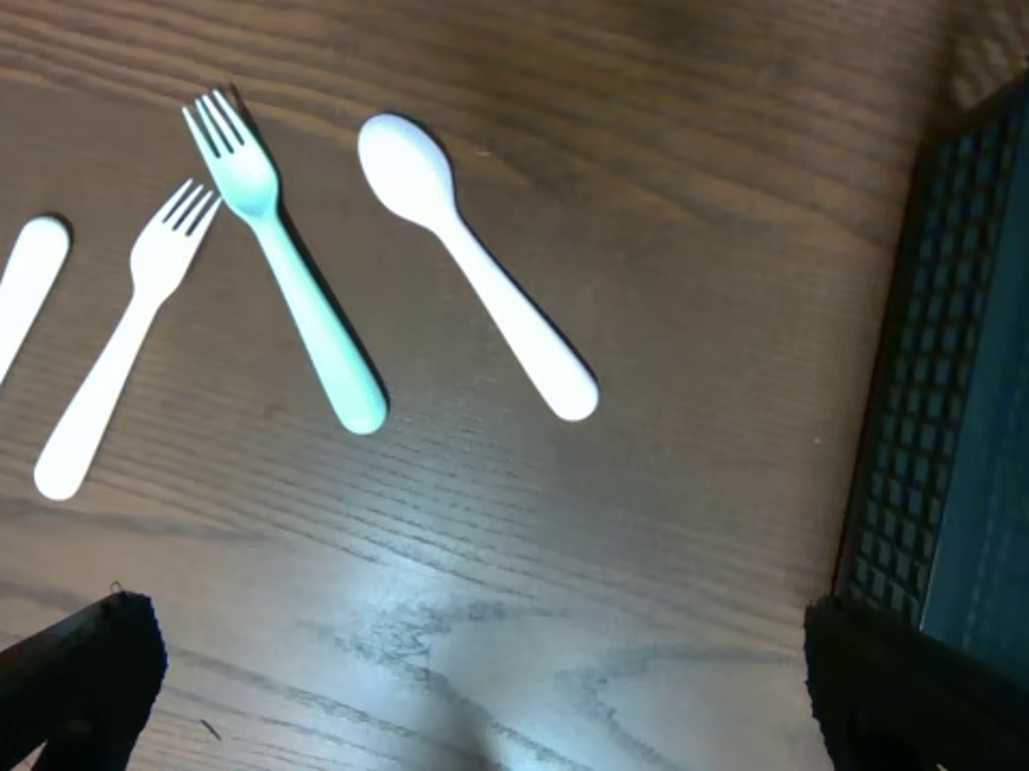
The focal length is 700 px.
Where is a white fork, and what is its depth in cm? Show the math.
Location: (172, 236)
Edges: (43, 494), (195, 187)
Size in pixels = √((195 - 43)² + (494 - 187)²) = 343 px
Physical size ≈ 16.0 cm
Distance = focal length · physical size / size in pixels = 700 · 16.0 / 343 = 32.7 cm
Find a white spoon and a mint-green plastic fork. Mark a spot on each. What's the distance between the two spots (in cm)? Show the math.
White spoon: pixel (406, 161), depth ≈ 30.3 cm
Mint-green plastic fork: pixel (228, 146), depth ≈ 30.5 cm
Difference across the image ≈ 7.9 cm
Depth difference = 30.5 - 30.3 = 0.2 cm
Total distance = √(difference across the image² + depth difference²) = √(7.9² + 0.2²) = 7.9 cm
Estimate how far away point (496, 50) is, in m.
0.301
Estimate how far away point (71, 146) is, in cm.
31.2
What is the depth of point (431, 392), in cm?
31.3
